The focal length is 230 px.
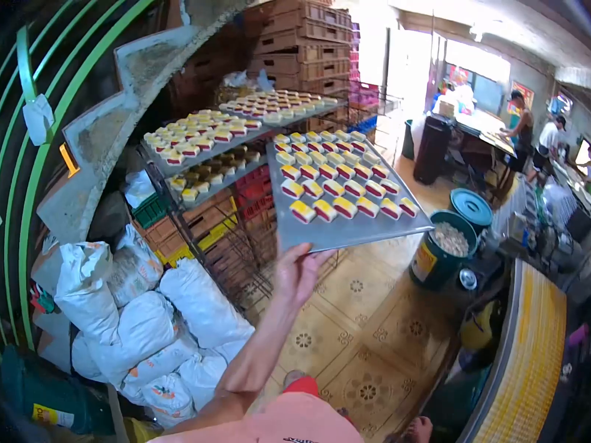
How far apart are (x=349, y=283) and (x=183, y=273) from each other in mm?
1181

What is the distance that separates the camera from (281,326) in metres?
0.374

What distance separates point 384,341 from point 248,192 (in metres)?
1.321

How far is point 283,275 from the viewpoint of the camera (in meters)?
0.367

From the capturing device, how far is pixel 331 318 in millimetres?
1477

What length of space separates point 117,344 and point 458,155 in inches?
140.98

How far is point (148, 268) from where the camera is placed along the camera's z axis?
3.055 feet

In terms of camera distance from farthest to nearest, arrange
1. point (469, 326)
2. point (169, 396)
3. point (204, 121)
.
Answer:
point (469, 326), point (169, 396), point (204, 121)

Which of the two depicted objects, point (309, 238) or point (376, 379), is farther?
point (376, 379)

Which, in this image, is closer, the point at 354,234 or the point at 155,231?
the point at 354,234

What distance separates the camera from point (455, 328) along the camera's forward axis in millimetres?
1143

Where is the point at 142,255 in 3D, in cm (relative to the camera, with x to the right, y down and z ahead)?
(-74.9, 16.8, 92.3)

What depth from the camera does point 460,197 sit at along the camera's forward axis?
4.752 feet

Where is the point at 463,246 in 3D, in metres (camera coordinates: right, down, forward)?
(1.207, 0.181, 1.293)

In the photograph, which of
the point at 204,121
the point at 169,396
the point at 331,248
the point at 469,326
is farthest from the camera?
the point at 469,326

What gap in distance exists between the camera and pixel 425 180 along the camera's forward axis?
2310mm

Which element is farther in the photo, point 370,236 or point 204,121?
point 204,121

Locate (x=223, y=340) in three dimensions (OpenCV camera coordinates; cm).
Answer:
(-39.6, 65.1, 107.3)

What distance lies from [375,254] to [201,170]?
5.121ft

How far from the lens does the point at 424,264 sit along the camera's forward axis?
136.9 cm

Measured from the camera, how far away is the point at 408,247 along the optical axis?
1799mm

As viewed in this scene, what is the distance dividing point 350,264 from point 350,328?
530mm

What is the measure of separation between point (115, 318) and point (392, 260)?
6.337ft
